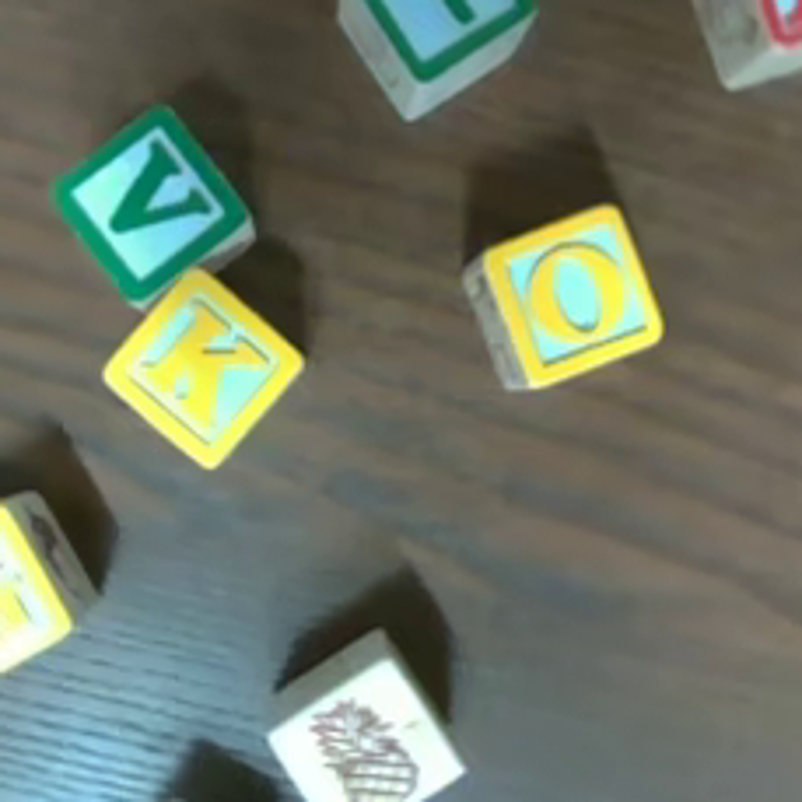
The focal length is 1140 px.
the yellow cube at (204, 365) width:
0.030 meters
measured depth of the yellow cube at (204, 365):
0.228 meters
